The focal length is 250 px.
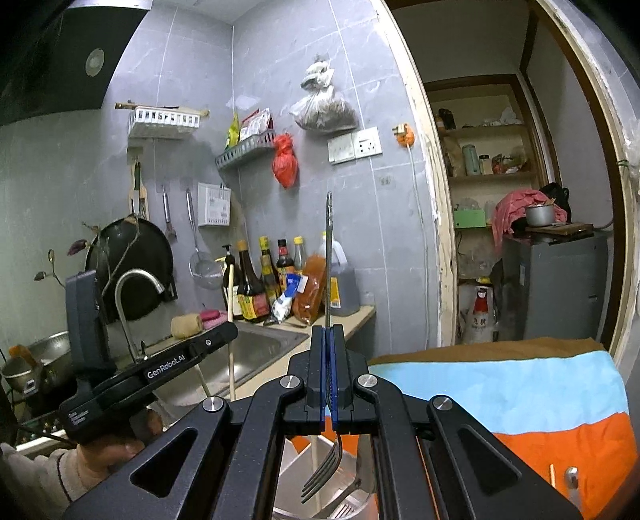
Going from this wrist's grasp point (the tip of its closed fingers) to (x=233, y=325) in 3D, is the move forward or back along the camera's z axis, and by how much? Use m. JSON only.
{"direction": "forward", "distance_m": 0.092}

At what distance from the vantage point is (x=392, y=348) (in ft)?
2.50

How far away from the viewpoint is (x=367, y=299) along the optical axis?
774 mm

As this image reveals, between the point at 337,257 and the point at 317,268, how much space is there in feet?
0.22

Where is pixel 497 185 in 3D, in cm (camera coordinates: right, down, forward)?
(135.2, -64.9, 146.2)

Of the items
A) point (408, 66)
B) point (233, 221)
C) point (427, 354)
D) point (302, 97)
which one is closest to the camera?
point (427, 354)

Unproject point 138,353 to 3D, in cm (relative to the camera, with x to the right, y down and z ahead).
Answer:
(-49.3, 22.4, 49.7)

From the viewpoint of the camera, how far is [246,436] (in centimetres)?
5.0

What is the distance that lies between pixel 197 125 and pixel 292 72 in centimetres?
41.2

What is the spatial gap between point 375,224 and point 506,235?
3.600ft

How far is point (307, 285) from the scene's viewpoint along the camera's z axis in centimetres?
71.8

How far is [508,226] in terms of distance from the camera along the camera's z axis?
1.24 metres

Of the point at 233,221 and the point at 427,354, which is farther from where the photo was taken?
the point at 233,221

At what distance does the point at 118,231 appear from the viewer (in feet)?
1.64

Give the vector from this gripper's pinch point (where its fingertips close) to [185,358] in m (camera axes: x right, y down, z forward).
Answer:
(-0.093, 0.023, 0.011)

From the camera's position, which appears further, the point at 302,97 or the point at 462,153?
the point at 462,153

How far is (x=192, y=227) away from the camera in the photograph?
31.19 inches

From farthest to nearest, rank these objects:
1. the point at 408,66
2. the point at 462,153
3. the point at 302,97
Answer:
the point at 462,153 > the point at 302,97 > the point at 408,66

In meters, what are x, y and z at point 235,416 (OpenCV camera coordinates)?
(-0.027, 0.045, 0.062)

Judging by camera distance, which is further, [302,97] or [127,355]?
[302,97]

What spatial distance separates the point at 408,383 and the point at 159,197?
872mm

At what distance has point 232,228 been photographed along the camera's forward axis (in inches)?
36.37

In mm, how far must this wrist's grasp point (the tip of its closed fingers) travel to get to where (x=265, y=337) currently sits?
585

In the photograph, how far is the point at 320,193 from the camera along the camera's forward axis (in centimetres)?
78.0

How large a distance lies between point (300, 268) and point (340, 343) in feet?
2.45

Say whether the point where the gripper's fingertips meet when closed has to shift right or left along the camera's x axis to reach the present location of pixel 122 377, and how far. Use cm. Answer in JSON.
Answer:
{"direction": "left", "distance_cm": 11.4}

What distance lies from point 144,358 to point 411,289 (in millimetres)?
775
